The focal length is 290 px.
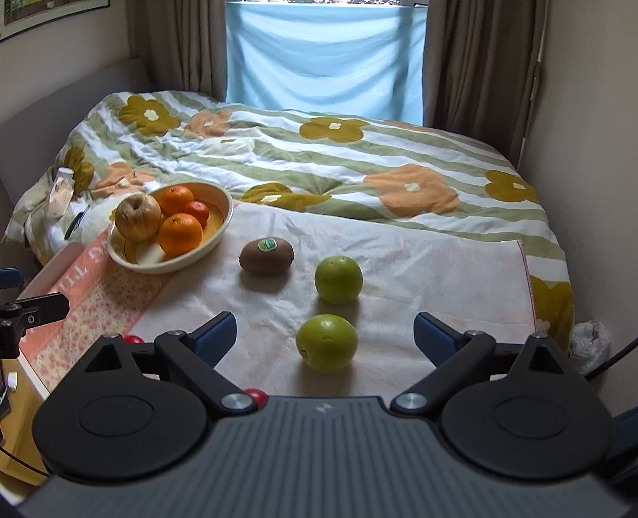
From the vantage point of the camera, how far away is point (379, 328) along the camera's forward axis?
0.300 m

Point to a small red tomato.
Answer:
(257, 396)

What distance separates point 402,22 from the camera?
3.744 feet

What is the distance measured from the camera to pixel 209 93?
4.940 ft

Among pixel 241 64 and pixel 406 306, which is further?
pixel 241 64

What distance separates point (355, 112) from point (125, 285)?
1480 millimetres

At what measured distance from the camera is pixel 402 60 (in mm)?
1279

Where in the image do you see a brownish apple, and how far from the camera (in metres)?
[138,217], 0.348 metres

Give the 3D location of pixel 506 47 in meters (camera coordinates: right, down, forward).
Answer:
(0.839, -0.901, 0.929)

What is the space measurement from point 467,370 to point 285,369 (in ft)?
0.752

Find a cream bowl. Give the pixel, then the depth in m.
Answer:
[223,207], 0.423 m

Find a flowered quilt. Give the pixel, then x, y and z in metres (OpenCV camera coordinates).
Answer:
[359, 159], at (0.125, -0.284, 0.960)

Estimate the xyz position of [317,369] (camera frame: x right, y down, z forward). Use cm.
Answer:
(-0.4, 11.0, 24.8)

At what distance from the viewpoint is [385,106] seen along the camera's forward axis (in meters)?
1.461

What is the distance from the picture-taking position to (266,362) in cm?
27.1

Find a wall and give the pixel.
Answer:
(590, 199)

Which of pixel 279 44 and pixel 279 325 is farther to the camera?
pixel 279 44

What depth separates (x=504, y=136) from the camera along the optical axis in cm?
119.8

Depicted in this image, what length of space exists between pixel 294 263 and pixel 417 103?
142.8 cm

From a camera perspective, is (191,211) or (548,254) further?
(548,254)

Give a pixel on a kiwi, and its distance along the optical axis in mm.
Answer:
(266, 256), 337 mm

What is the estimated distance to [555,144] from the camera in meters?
0.850

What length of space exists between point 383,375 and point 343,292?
0.096m
